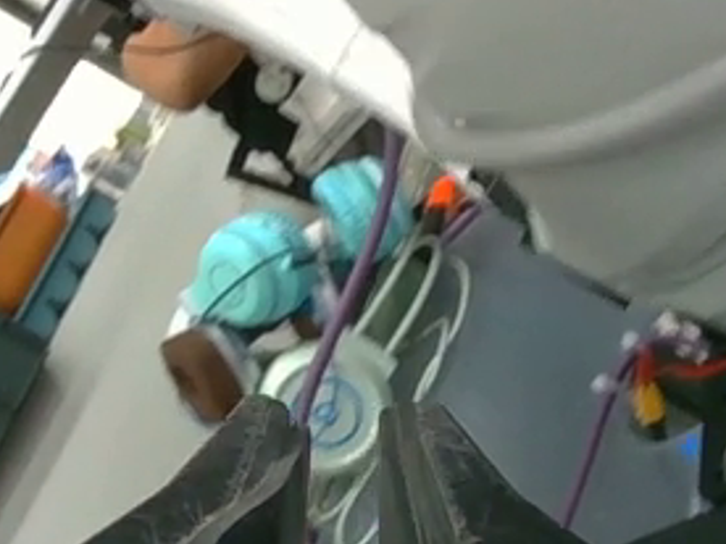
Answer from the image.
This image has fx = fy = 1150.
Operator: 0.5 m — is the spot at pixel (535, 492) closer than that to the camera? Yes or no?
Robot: no
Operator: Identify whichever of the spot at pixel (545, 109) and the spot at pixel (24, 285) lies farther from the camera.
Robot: the spot at pixel (24, 285)
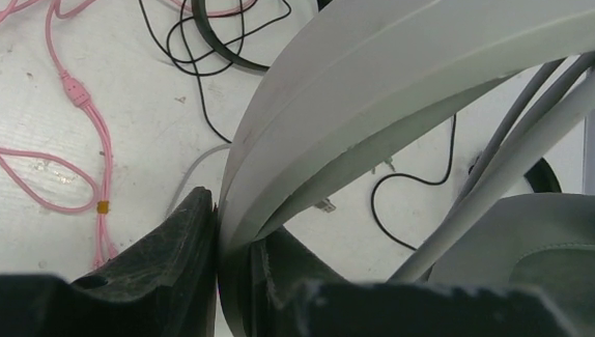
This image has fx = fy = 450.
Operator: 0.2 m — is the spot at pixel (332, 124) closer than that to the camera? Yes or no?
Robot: yes
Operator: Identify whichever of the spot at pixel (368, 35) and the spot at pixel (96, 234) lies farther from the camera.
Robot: the spot at pixel (96, 234)
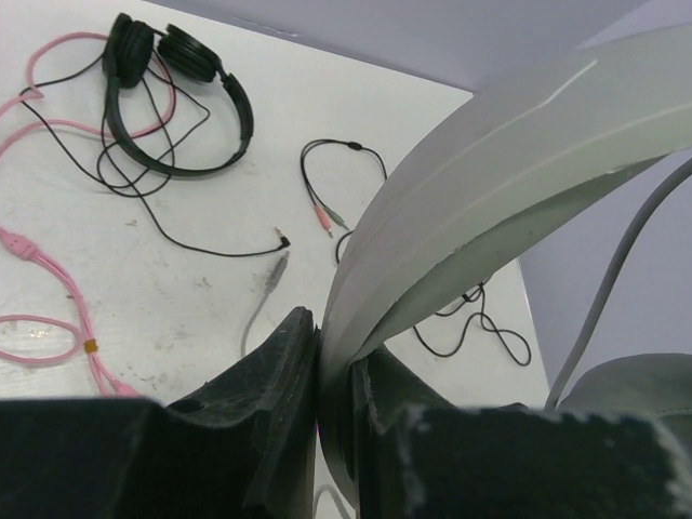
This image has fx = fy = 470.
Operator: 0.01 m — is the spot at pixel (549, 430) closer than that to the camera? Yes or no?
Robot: no
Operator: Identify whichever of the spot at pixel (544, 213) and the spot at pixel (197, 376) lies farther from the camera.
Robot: the spot at pixel (197, 376)
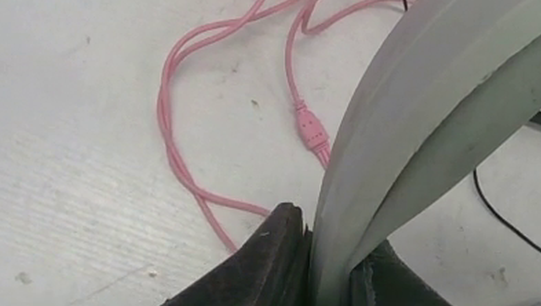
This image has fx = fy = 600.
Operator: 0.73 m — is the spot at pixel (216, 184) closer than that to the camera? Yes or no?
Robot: yes
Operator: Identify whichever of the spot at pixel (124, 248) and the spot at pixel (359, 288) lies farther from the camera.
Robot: the spot at pixel (124, 248)
